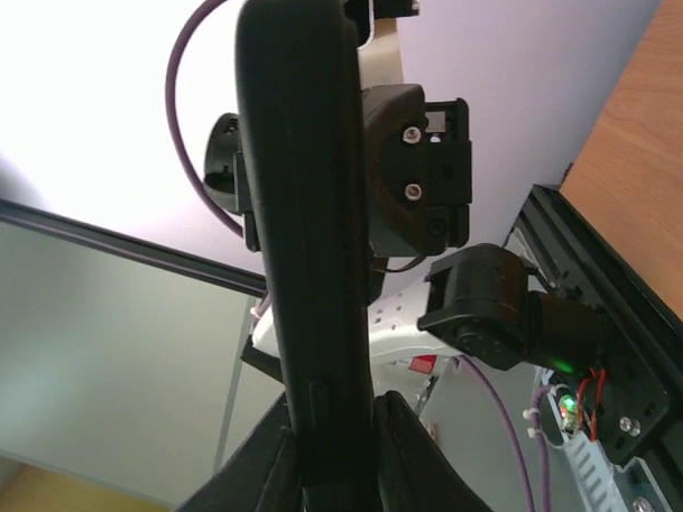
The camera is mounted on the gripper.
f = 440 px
Q1. If I'm looking through this camera, how far away is the spot at (52, 326)?
A) 219 cm
B) 99 cm
A1. B

Q2. Which of the two, the spot at (34, 189) or the spot at (390, 174), is further from the camera?
A) the spot at (34, 189)
B) the spot at (390, 174)
A2. A

Q3. Is it more than 230 cm from the camera to the spot at (217, 447)?
A) Yes
B) No
A3. B

Q4. The spot at (100, 502) is how far from the camera?
A) 381 cm
B) 209 cm
C) 114 cm
A4. B

Q5. Give me the depth of the spot at (329, 127).
A) 5 cm
B) 3 cm
A5. A

